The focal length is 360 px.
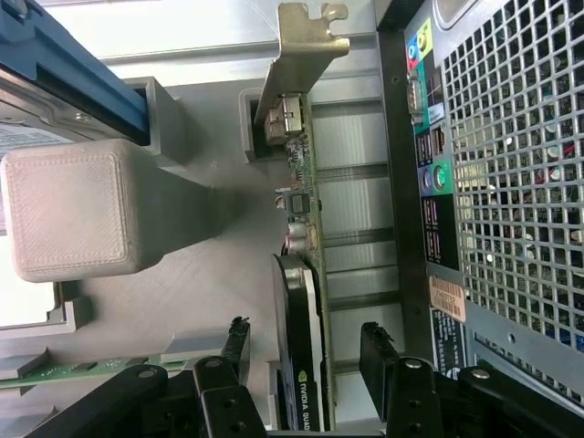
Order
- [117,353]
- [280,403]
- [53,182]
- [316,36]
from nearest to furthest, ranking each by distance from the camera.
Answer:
[53,182]
[316,36]
[280,403]
[117,353]

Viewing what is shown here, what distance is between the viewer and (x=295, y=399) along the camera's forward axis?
0.143 metres

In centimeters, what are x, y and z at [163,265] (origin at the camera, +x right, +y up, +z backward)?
(-7.6, -2.5, -21.4)

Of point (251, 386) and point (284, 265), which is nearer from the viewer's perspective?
point (284, 265)

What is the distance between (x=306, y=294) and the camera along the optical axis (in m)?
0.139

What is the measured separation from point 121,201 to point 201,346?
0.481 feet

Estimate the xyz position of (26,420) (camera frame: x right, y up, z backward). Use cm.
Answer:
(-15.2, -11.3, -20.4)

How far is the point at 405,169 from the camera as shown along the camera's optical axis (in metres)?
0.204

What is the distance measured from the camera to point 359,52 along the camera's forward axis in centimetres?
21.9

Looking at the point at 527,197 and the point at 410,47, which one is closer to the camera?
the point at 527,197

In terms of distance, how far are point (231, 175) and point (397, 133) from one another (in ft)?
0.325

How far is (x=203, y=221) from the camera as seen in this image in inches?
7.03

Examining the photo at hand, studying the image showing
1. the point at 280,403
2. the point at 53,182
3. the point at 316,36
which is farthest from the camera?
the point at 280,403

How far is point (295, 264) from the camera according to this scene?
14.8cm

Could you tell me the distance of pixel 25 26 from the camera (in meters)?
0.090

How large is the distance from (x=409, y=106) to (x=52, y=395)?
0.876 ft

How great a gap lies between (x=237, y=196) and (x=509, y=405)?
0.167 meters

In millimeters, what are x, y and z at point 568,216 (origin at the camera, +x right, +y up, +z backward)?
(80, 2, -103)

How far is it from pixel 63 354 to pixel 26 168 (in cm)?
18.4

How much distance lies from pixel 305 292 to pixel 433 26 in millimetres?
139

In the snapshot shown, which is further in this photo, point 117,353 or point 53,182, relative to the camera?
point 117,353

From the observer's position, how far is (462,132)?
0.510ft

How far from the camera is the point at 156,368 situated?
0.323 feet
